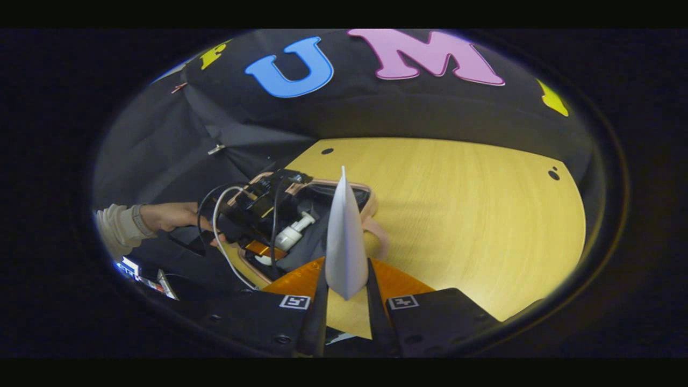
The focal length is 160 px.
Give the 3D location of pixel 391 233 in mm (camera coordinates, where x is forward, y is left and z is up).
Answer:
(345, -104, -67)

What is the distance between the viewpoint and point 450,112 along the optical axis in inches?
13.09

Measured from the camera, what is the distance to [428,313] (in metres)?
0.05

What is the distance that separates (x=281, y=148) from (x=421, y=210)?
68.8cm

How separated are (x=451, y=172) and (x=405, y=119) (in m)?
0.27

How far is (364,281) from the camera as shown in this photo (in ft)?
0.35

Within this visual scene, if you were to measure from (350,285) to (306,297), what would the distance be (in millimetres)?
35

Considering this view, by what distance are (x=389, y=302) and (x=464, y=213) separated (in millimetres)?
350

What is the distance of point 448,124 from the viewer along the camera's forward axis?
385mm

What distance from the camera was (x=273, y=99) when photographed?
46.5cm

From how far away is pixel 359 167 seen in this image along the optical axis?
53.4cm

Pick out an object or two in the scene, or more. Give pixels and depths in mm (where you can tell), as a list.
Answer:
- bottle [293,234]: 351 mm
- table [473,215]: 288 mm
- suitcase [371,209]: 346 mm
- light sleeve [115,231]
- white tube [344,236]

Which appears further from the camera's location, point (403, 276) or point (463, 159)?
point (463, 159)

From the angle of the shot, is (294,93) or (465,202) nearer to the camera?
(465,202)

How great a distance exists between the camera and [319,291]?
9.2 centimetres

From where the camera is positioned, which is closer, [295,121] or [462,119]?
[462,119]

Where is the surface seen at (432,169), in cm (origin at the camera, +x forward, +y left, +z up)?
(42.0, -26.2, 12.5)

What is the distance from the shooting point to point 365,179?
0.49 metres
